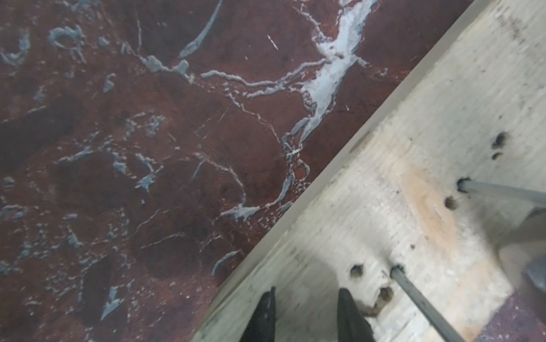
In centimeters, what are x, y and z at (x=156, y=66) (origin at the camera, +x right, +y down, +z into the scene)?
(-5.8, -5.0, 13.9)

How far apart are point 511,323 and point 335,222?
126 mm

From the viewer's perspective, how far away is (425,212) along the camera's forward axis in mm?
95

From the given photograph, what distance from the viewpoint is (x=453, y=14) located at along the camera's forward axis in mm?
123

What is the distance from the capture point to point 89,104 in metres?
0.143

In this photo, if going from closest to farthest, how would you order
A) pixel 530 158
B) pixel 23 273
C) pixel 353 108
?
pixel 530 158, pixel 353 108, pixel 23 273

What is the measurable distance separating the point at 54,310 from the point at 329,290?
14.2cm

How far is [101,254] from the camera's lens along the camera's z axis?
0.149m

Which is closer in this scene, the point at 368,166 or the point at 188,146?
the point at 368,166

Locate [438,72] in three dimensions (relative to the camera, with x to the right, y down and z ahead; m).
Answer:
(0.062, -0.035, 0.090)

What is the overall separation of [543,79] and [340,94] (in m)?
0.081

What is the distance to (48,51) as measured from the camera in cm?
14.3

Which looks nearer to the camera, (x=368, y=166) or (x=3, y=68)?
(x=368, y=166)

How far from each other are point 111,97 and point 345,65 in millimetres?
120

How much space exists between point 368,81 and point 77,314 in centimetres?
18.6

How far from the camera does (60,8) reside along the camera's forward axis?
0.462 ft

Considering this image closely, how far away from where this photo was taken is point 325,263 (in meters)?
0.100

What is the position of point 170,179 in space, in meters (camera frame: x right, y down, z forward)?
(-0.051, 0.003, 0.143)

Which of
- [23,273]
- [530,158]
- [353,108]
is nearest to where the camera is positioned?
[530,158]

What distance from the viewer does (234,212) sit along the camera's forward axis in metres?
0.142

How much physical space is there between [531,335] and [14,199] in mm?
278

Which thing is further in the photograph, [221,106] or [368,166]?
[221,106]

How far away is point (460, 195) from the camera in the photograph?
9.3 cm
